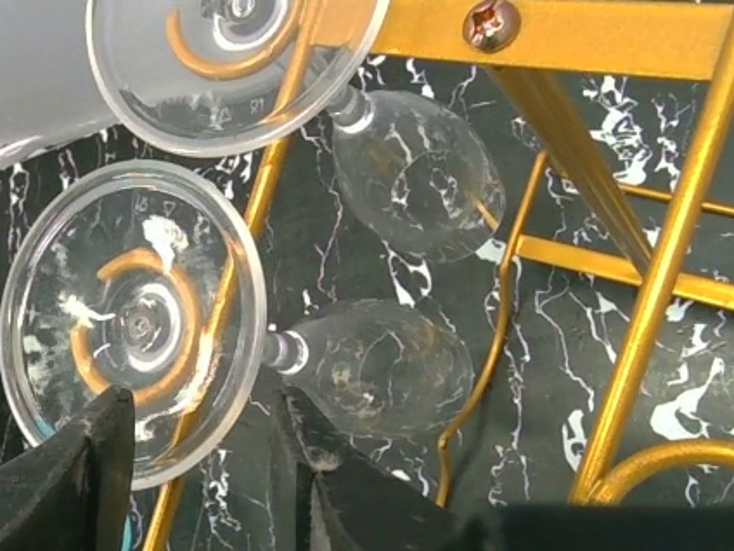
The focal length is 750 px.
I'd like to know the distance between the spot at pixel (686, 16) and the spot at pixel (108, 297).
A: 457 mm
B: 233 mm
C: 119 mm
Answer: C
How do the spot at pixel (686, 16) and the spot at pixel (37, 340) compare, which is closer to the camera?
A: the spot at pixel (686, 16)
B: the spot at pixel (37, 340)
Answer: A
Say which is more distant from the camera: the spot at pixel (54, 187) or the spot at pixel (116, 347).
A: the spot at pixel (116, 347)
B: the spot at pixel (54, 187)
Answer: B
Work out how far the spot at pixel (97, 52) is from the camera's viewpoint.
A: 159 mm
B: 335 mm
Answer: A
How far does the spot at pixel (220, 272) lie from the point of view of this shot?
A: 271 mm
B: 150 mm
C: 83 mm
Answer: B
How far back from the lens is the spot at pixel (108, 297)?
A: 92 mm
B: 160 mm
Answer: B
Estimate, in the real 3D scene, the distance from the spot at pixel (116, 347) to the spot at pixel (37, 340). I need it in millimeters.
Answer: 20 mm.
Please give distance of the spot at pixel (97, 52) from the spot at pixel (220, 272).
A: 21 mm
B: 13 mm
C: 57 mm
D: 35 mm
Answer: C
